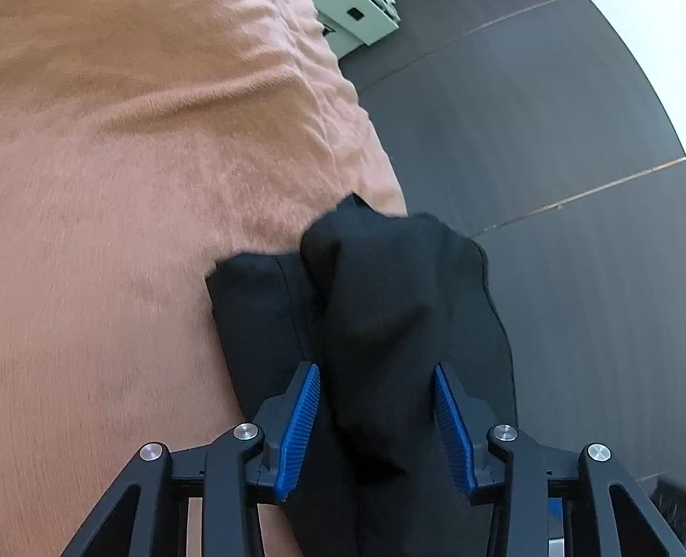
Q1. Is the distance from the camera to the spot at pixel (614, 92) greater than the distance to the spot at pixel (386, 383)?
A1. yes

Q2. 50 millimetres: is the rust-orange bedspread at (105, 154) farther than that from the camera?
A2. yes

Q3. How far apart, point to point, are the rust-orange bedspread at (105, 154) and the spot at pixel (614, 92), in millimeters? Roughly is fine.
A3. 1201 millimetres

Q4. depth from camera for the spot at pixel (190, 429)
(Unit: millimeters) Roughly is fine.
A4. 107 millimetres

Q5. How far back from the lens is the spot at pixel (140, 95), in millimeters? Roughly is fine.
A5. 123 millimetres

Q6. Is it the case that the spot at pixel (151, 451) is closer to the camera than the spot at pixel (500, 226)?
A6. yes

Q7. How far away from the viewer does the spot at pixel (113, 315) sit, in millimeters? Roughly is fine.
A7. 98 millimetres

